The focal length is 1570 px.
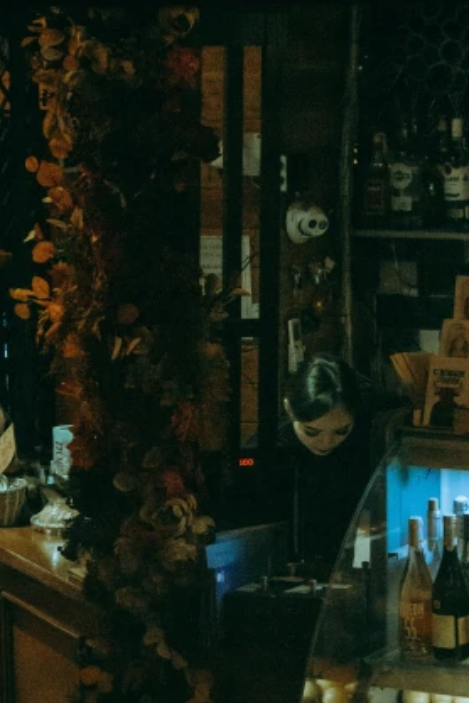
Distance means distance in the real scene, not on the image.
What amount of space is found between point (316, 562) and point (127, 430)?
84cm

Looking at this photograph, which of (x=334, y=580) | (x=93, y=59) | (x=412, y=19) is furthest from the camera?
(x=412, y=19)

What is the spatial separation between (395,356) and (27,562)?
61.5 inches

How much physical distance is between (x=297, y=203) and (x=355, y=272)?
36 cm

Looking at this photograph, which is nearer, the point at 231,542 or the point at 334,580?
the point at 334,580

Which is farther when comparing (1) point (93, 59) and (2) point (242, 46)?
(2) point (242, 46)

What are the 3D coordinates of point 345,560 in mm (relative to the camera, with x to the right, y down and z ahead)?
(251, 477, 3567)

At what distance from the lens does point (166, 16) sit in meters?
4.31

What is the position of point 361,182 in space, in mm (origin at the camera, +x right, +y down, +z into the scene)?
(469, -621, 5811)

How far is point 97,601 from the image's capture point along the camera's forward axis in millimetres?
4501

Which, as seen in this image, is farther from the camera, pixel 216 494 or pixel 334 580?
pixel 216 494

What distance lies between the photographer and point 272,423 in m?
5.27

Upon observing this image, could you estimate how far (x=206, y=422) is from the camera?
14.9ft

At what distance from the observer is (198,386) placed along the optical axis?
14.6 ft

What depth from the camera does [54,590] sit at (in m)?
4.85

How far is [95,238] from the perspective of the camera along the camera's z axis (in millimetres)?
4426

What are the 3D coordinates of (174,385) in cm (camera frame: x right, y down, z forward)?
(-17, 9, 438)

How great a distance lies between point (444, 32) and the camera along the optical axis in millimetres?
5956

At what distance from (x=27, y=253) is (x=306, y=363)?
169 cm

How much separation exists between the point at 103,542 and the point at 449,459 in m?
1.22

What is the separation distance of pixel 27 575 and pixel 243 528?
762mm

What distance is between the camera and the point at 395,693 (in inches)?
144

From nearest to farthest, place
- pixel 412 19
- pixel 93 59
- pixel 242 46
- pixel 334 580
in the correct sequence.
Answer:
pixel 334 580 < pixel 93 59 < pixel 242 46 < pixel 412 19
